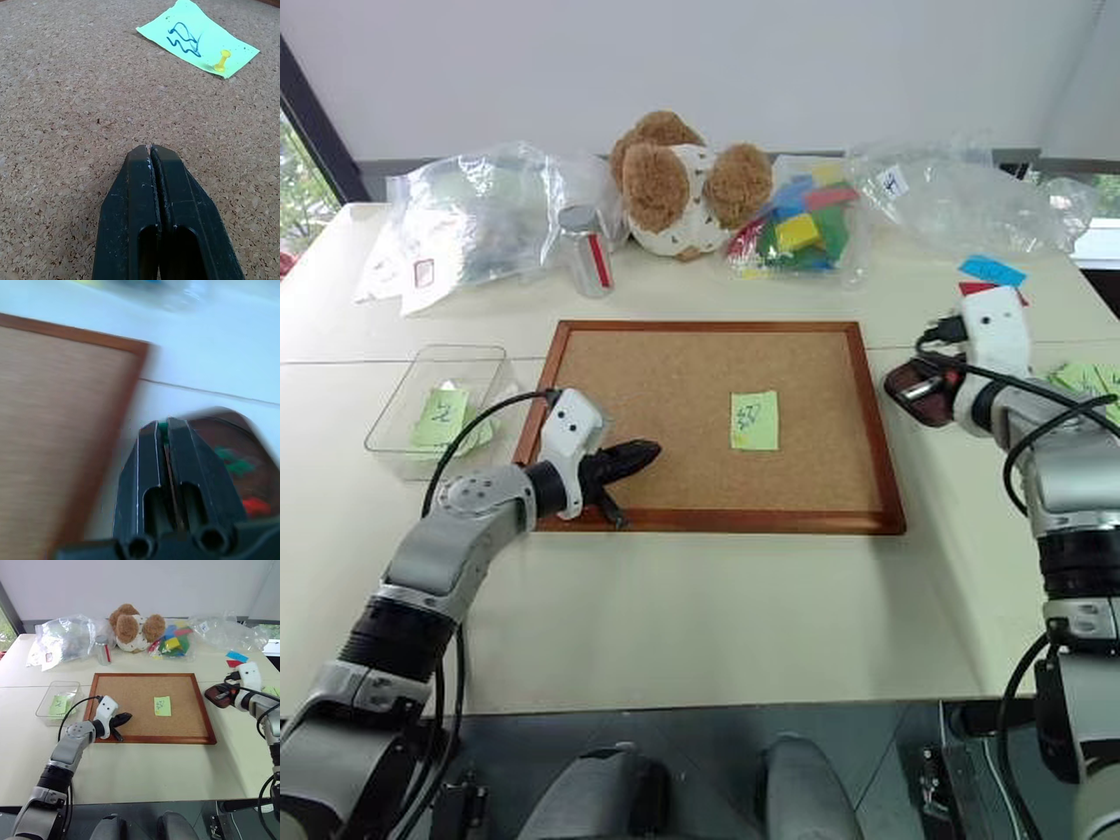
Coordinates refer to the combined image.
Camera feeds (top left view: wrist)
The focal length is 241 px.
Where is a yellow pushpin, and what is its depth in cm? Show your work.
Location: (223, 61)
Edges: (218, 70), (226, 50)
Size in the image = √((226 − 218)² + (70 − 50)²) = 22 px
Physical size ≈ 1.4 cm
Depth = focal length × physical size ÷ size in the image = 241 × 1.4 ÷ 22 = 15.3 cm
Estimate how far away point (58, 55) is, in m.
0.155
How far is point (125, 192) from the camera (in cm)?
7.3
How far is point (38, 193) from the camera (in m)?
0.098
